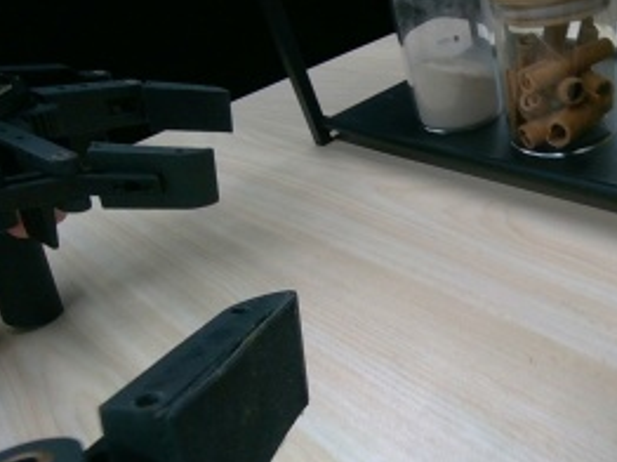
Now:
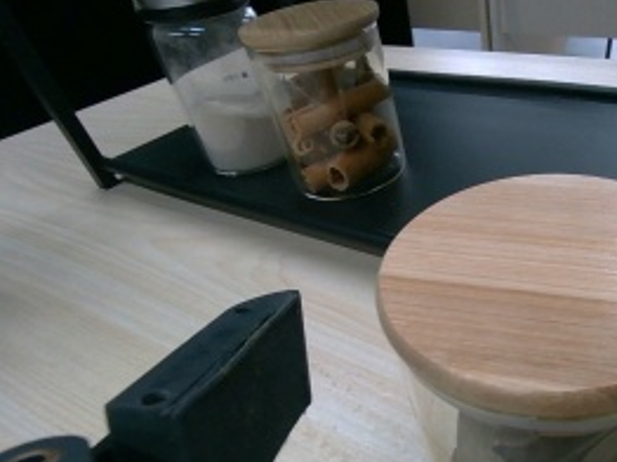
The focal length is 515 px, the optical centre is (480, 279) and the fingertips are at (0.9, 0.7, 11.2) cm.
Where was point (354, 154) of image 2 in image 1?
[576, 111]
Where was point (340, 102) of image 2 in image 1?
[572, 58]
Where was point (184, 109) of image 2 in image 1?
[408, 66]
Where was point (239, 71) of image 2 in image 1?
[451, 35]
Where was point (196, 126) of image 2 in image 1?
[416, 83]
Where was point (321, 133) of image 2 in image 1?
[551, 88]
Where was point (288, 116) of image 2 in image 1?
[521, 71]
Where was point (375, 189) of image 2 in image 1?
[587, 149]
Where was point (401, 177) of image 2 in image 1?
[616, 137]
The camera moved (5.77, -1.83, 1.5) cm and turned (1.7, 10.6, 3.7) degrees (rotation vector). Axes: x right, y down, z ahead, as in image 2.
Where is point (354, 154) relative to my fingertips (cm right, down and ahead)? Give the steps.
Same point in image 1: (576, 111)
Lens distortion: small
Without the rotation = (576, 111) rotated by (-1.7, -10.6, -3.7) degrees = (469, 128)
Shift in x = 469 - 354 = 115 px
Pixels from centre = 469 - 480 = -11 px
Depth = (focal length * move right - pixels from centre * move ahead) / shift = (515 * 5.77 - (-11) * 1.5) / 115 = (2971.55 - (-16.5)) / 115 = 2988.05 / 115 = 26.0 cm
Right of the camera = (x - centre x) * depth / focal length = (354 - 480) * 26.0 / 515 = -6.4 cm
Down from the camera = (y - centre y) * depth / focal length = (154 - 279) * 26.0 / 515 = -6.3 cm
From the fingertips = (right, down, depth) - fingertips = (-6.4, -6.3, 26.0) - (0.9, 0.7, 11.2) = (-7.3, -7.0, 14.8) cm
Between the fingers? no
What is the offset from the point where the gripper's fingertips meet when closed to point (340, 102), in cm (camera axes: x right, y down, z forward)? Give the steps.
Same point in image 1: (572, 58)
Lens distortion: small
Without the rotation = (572, 58) rotated by (-1.7, -10.6, -3.7) degrees = (462, 76)
Shift in x = 462 - 340 = 122 px
Pixels from centre = 462 - 480 = -18 px
Depth = (focal length * move right - pixels from centre * move ahead) / shift = (515 * 5.77 - (-18) * 1.5) / 122 = (2971.55 - (-27)) / 122 = 2998.55 / 122 = 24.6 cm
Right of the camera = (x - centre x) * depth / focal length = (340 - 480) * 24.6 / 515 = -6.7 cm
Down from the camera = (y - centre y) * depth / focal length = (102 - 279) * 24.6 / 515 = -8.5 cm
From the fingertips = (right, down, depth) - fingertips = (-6.7, -8.5, 24.6) - (0.9, 0.7, 11.2) = (-7.6, -9.2, 13.4) cm
Between the fingers? no
